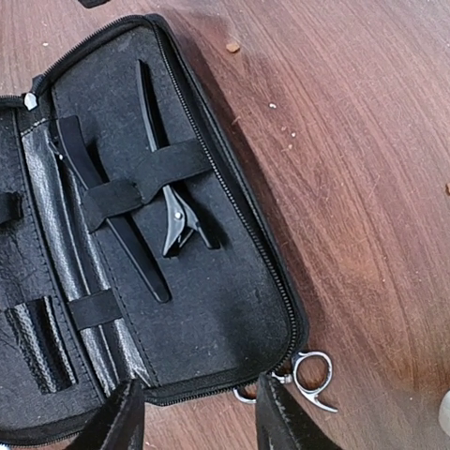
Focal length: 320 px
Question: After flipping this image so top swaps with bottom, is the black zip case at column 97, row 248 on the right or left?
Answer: Left

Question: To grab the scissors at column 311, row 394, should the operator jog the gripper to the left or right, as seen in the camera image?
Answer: Right

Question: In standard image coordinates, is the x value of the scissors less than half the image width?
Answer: No

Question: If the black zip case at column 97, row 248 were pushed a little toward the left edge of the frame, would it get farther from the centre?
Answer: Yes

